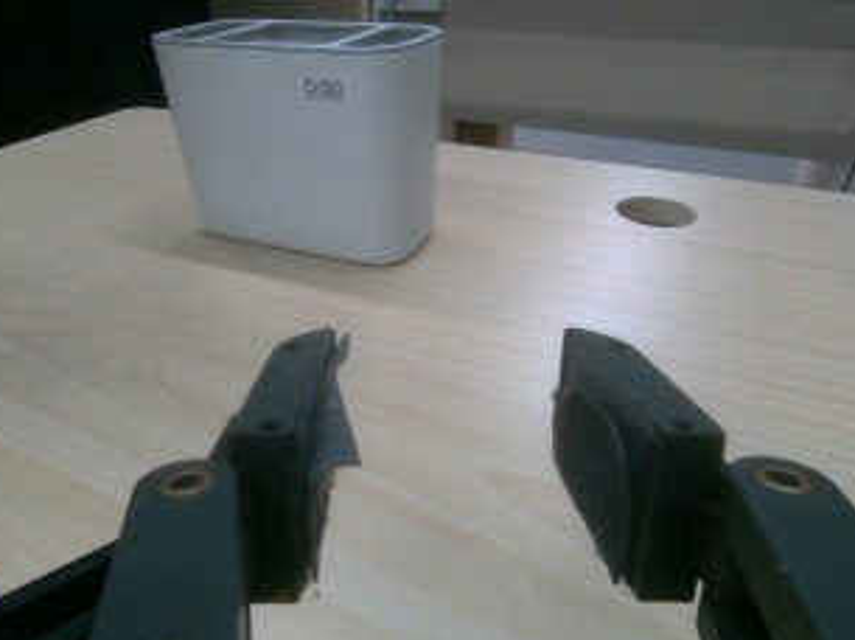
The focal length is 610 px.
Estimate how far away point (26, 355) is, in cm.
27.9
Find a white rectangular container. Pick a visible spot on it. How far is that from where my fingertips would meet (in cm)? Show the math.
Where the fingertips would meet: pixel (442, 372), depth: about 11.2 cm
White rectangular container: pixel (301, 96), depth: about 29.1 cm
Forward = object depth - fingertip depth = 29.1 - 11.2 = 17.9 cm
Right of the fingertips: about -5.3 cm
Down from the fingertips: about -12.1 cm
Distance = sqrt(forward^2 + right^2 + down^2) = sqrt(17.9^2 + (-5.3)^2 + (-12.1)^2) = 22.2 cm
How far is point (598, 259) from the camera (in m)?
0.337
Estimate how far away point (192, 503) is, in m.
0.064
